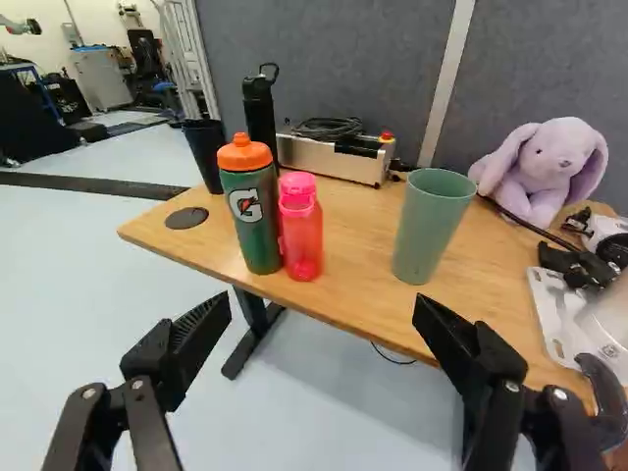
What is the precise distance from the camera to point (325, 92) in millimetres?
731

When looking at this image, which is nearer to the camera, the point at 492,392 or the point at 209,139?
the point at 492,392

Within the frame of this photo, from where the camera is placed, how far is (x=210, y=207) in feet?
1.667

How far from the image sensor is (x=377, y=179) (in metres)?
0.609

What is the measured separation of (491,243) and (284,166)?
572mm

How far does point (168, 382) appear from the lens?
0.364 feet

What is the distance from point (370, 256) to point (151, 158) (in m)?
2.989

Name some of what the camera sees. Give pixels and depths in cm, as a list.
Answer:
- green cup [430, 227]: 30.0 cm
- black bottle [261, 111]: 54.5 cm
- wooden table [362, 304]: 34.4 cm
- metal box [334, 158]: 62.6 cm
- pink bottle [299, 227]: 31.1 cm
- purple plush rabbit [544, 168]: 42.7 cm

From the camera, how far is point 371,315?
330 mm

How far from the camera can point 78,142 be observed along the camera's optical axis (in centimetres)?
290.9

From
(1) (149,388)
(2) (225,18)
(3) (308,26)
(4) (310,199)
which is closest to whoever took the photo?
(1) (149,388)

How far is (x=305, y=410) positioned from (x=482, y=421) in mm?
818

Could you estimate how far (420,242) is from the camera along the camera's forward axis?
32.1 cm

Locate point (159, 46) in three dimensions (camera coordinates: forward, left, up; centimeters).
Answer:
(409.1, 296.4, 359.8)

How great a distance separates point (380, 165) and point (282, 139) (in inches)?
11.39

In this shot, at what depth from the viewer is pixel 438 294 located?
0.358 meters

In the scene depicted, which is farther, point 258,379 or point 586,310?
point 258,379

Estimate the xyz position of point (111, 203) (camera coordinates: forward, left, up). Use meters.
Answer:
(1.768, 1.633, 0.324)
